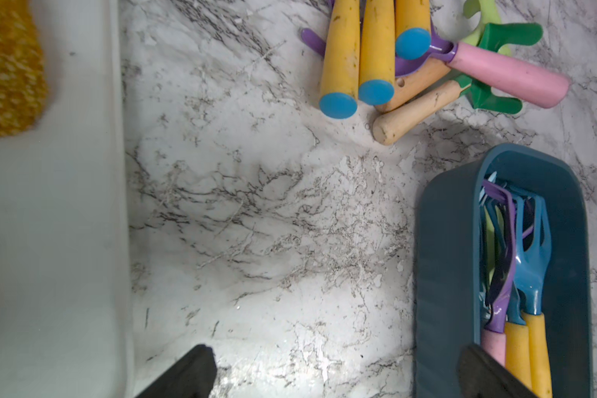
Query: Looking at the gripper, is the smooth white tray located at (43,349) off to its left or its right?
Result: left
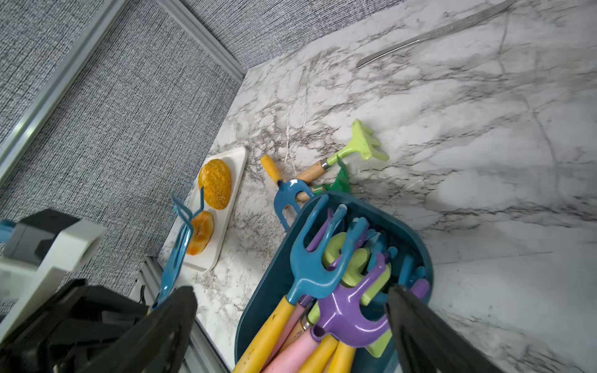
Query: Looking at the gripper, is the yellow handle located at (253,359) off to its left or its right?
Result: left
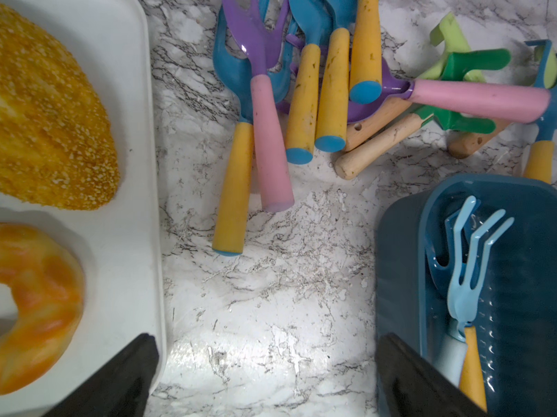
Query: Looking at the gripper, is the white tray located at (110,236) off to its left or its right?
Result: left
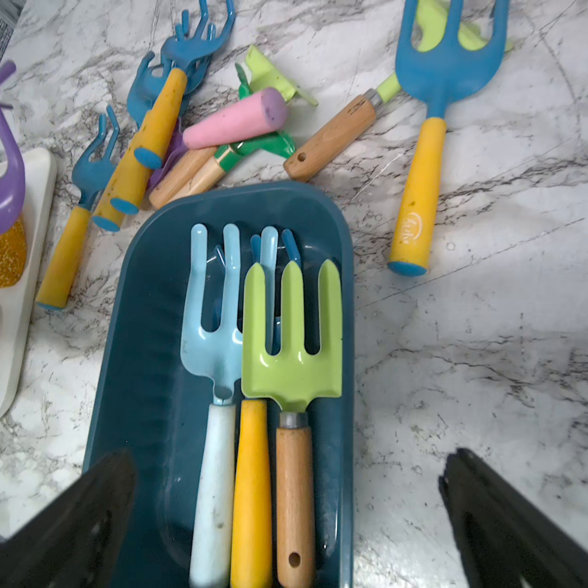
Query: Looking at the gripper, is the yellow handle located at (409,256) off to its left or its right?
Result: right
